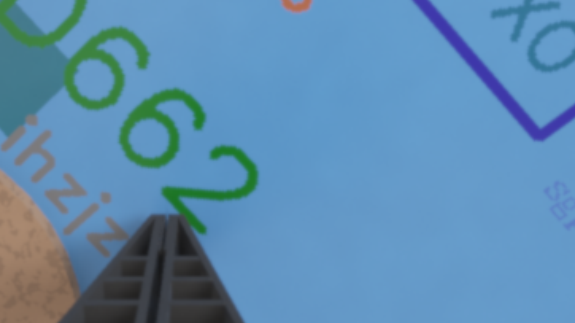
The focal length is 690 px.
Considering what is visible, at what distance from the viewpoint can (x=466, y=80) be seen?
0.15 meters

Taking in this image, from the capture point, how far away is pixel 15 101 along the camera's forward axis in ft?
0.51

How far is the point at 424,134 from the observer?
6.06 inches

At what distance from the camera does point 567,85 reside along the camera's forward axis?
149 mm
